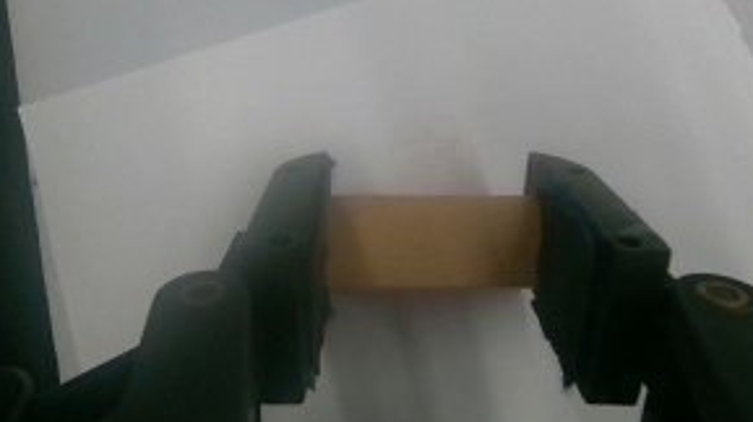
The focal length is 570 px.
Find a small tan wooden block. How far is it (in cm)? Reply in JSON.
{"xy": [412, 243], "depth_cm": 8.6}
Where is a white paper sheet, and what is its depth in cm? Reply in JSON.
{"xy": [561, 50], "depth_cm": 12.4}
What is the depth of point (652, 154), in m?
0.119
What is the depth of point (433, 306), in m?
0.112
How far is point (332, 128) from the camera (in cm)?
12.0
